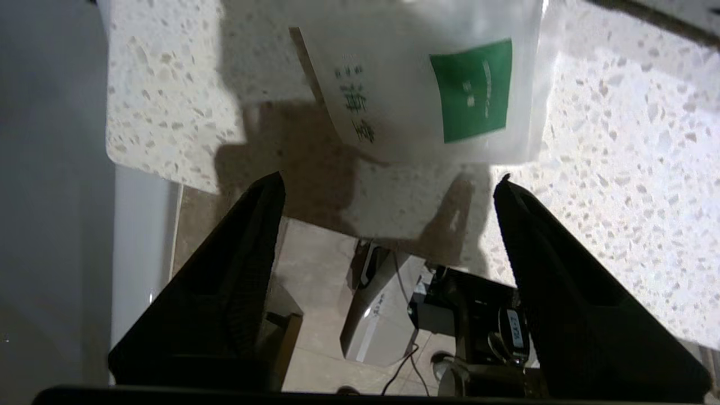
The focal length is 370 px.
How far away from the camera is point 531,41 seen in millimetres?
130

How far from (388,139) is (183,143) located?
9.4 centimetres

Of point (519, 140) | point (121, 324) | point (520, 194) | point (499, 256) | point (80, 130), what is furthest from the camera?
point (80, 130)

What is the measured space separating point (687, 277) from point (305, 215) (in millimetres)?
177

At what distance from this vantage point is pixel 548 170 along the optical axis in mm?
151

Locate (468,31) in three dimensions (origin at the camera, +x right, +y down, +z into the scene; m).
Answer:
(0.033, -0.055, 0.116)

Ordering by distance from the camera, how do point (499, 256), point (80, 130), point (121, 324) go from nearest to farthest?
point (499, 256) → point (121, 324) → point (80, 130)

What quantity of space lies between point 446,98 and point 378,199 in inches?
2.35

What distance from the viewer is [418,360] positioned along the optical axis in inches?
53.00

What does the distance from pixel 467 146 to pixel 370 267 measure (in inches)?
33.23

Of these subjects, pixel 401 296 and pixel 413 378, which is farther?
pixel 413 378

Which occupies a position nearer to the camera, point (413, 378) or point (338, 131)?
point (338, 131)

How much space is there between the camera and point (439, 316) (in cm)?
108.1

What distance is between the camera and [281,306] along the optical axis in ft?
4.265

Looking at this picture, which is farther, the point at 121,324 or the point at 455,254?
the point at 121,324

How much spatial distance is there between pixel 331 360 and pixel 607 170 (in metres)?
1.396

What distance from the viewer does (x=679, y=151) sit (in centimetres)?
14.5

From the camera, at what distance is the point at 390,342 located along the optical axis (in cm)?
100.4

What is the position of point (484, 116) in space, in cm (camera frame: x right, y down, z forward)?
(3.9, -2.9, 11.9)

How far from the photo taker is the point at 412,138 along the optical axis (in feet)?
0.377

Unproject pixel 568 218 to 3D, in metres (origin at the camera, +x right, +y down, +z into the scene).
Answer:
(0.089, 0.005, 0.159)

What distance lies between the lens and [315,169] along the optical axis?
0.157m

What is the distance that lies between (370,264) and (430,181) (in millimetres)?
803
